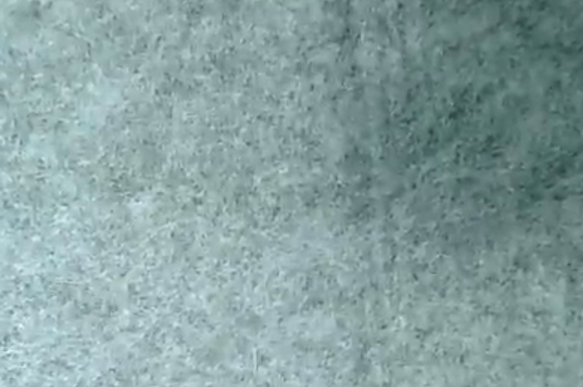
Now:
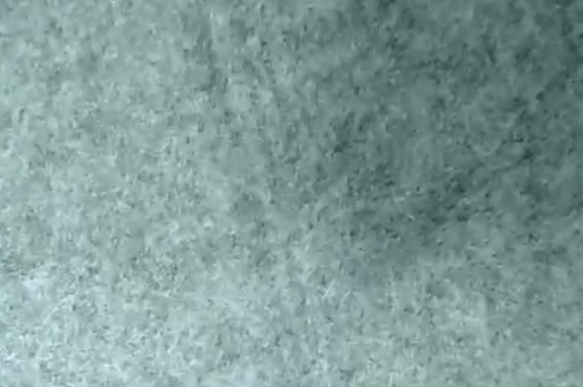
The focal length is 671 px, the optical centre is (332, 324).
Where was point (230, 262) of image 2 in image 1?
[330, 210]
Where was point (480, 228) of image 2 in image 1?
[574, 209]
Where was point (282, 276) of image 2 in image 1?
[378, 230]
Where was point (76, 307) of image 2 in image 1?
[175, 234]
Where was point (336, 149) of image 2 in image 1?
[451, 115]
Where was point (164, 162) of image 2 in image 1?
[286, 106]
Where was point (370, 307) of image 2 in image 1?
[457, 271]
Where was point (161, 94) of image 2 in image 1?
[295, 41]
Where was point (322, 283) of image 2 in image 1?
[415, 242]
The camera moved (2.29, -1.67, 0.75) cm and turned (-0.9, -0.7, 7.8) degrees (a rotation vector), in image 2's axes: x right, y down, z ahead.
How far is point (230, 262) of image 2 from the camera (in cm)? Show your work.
Match in image 1: (330, 210)
Lens distortion: small
Without the rotation = (330, 210) rotated by (0.9, 0.7, -7.8) degrees = (322, 200)
Parallax in x = 322 - 230 = 92 px
Pixels from centre = 322 - 332 = -10 px
Depth = (focal length * move right - pixels from centre * move ahead) / parallax = (671 * 2.29 - (-10) * 0.75) / 92 = (1536.59 - (-7.5)) / 92 = 1544.09 / 92 = 16.8 cm
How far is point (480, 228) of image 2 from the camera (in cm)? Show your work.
Match in image 1: (574, 209)
Lens distortion: small
Without the rotation = (574, 209) rotated by (0.9, 0.7, -7.8) degrees = (565, 165)
Parallax in x = 565 - 480 = 85 px
Pixels from centre = 565 - 332 = 233 px
Depth = (focal length * move right - pixels from centre * move ahead) / parallax = (671 * 2.29 - 233 * 0.75) / 85 = (1536.59 - 174.75) / 85 = 1361.84 / 85 = 16.0 cm
